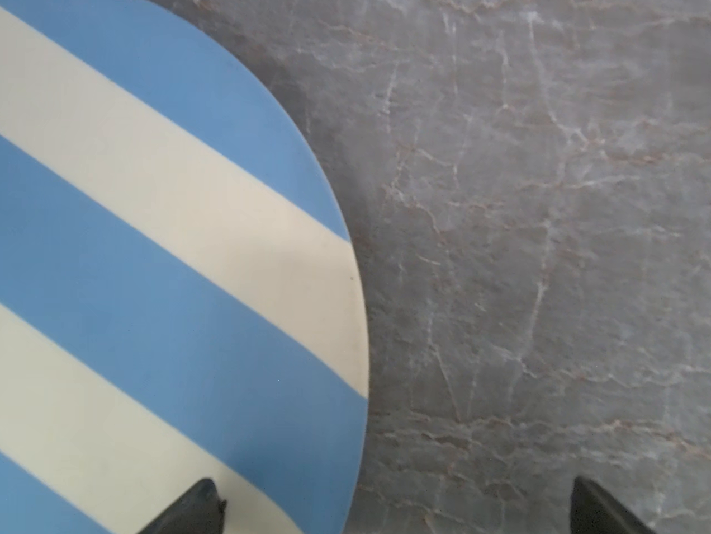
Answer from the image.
In this image, the depth of point (x=469, y=196) is roughly 10.8 centimetres.
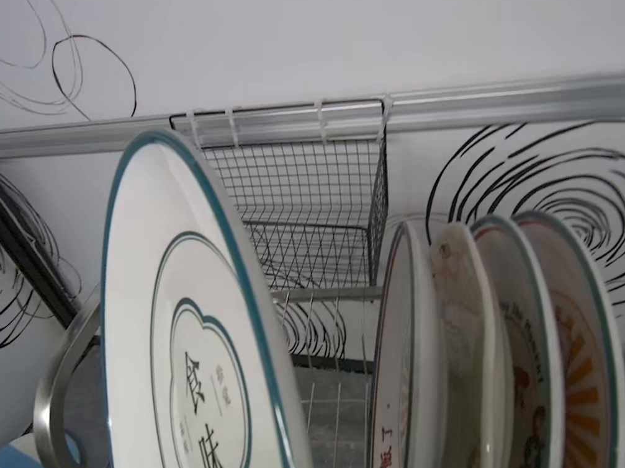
In this image, the depth of point (x=84, y=27) is roughly 52.4 centimetres.
